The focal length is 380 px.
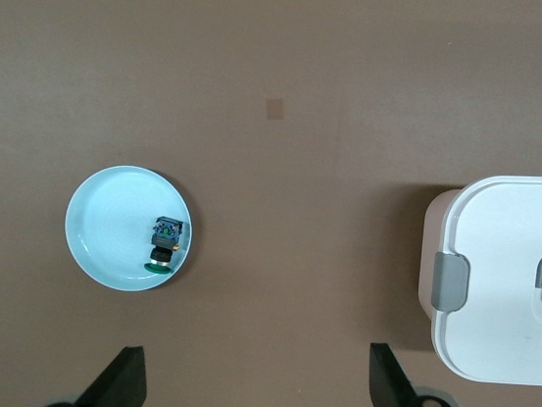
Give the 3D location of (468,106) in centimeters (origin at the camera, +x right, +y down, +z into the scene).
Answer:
(28.1, -13.8, 53.0)

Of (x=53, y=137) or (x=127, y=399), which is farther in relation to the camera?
(x=53, y=137)

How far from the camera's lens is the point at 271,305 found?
0.57 m

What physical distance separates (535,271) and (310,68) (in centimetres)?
37.7

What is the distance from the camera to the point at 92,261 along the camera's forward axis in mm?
573

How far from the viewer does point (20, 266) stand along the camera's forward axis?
587mm

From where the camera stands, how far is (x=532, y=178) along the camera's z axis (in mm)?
395

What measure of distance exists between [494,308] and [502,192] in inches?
5.02

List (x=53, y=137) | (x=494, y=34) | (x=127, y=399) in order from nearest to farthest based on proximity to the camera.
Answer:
1. (x=127, y=399)
2. (x=494, y=34)
3. (x=53, y=137)

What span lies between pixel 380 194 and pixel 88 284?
0.46 meters

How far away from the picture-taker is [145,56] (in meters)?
0.55

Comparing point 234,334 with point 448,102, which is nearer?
point 448,102

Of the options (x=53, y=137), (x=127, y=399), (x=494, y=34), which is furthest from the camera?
(x=53, y=137)

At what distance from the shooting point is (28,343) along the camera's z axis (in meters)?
0.60

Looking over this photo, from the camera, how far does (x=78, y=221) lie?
0.57 m

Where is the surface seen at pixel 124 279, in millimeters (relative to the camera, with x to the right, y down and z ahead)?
(-218, 114, 571)

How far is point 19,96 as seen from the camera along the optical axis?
1.834ft

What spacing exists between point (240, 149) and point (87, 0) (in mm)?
297

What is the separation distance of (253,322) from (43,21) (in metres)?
0.53

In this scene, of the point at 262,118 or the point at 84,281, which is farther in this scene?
the point at 84,281

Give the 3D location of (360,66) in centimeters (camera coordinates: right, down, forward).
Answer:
(12.6, -19.3, 53.2)

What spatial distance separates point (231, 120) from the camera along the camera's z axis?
0.55m

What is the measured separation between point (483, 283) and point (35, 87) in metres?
0.64
